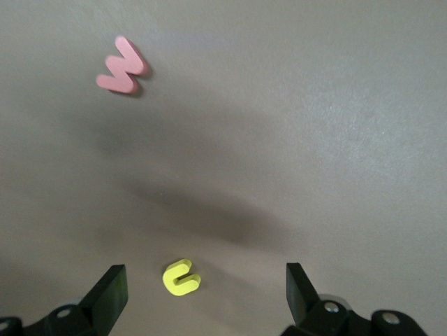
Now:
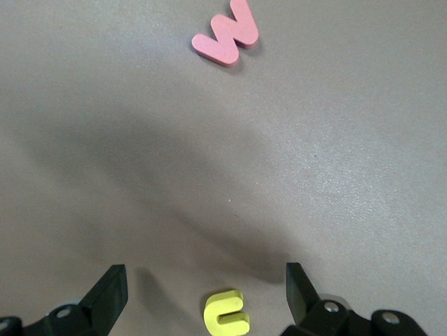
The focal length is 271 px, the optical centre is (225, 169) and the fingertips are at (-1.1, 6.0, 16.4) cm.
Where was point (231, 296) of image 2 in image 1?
[180, 263]
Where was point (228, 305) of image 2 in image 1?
[179, 270]
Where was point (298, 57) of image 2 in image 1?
[182, 71]
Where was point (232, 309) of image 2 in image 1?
[183, 272]
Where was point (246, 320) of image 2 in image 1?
[195, 279]
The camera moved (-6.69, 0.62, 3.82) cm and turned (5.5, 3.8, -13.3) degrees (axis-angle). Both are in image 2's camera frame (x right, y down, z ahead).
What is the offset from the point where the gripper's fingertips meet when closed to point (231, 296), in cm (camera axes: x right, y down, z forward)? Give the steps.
Same point in image 1: (180, 263)
Lens distortion: small
Without the rotation = (180, 263) rotated by (-5.5, -3.8, 13.3) degrees = (135, 279)
Shift in x = 135 - 231 = -96 px
Pixels from centre = 135 - 225 = -90 px
Depth = (focal length × move right - pixels from centre × move ahead) / shift = (271 × (-6.69) - (-90) × 3.82) / (-96) = (-1812.99 - (-343.8)) / (-96) = -1469.19 / (-96) = 15.3 cm
Right of the camera = (x - centre x) × depth / focal length = (231 - 225) × 15.3 / 271 = 0.3 cm
Down from the camera = (y - centre y) × depth / focal length = (296 - 169) × 15.3 / 271 = 7.2 cm
From the fingertips = (right, down, depth) - fingertips = (0.3, 7.2, 15.3) - (-1.1, 6.0, 16.4) = (1.4, 1.2, -1.1) cm
Would closing now pinch that exact spot? maybe
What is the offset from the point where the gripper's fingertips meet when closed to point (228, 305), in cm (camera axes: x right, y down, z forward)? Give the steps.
Same point in image 1: (179, 270)
Lens distortion: small
Without the rotation = (179, 270) rotated by (-5.5, -3.8, 13.3) degrees = (132, 286)
Shift in x = 132 - 228 = -96 px
Pixels from centre = 132 - 225 = -93 px
Depth = (focal length × move right - pixels from centre × move ahead) / shift = (271 × (-6.69) - (-93) × 3.82) / (-96) = (-1812.99 - (-355.26)) / (-96) = -1457.73 / (-96) = 15.2 cm
Right of the camera = (x - centre x) × depth / focal length = (228 - 225) × 15.2 / 271 = 0.2 cm
Down from the camera = (y - centre y) × depth / focal length = (305 - 169) × 15.2 / 271 = 7.6 cm
From the fingertips = (right, down, depth) - fingertips = (0.2, 7.6, 15.2) - (-1.1, 6.0, 16.4) = (1.3, 1.6, -1.2) cm
Would closing now pinch that exact spot? maybe
